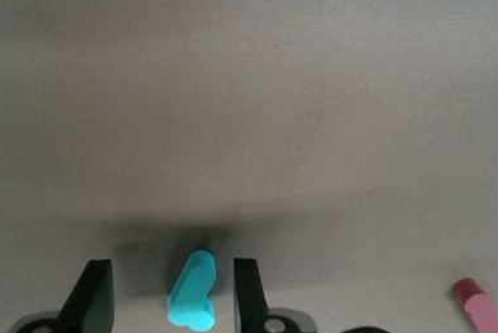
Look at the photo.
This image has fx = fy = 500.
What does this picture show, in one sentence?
A plain greyish-beige surface seen from above, with a small teal object between two black gripper fingers at the bottom and a pink object with a darker red end at the lower right.

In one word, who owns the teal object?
Unknown

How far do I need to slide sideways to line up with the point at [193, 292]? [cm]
right by 0.7

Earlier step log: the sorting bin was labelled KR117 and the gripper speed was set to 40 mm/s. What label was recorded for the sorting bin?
KR117

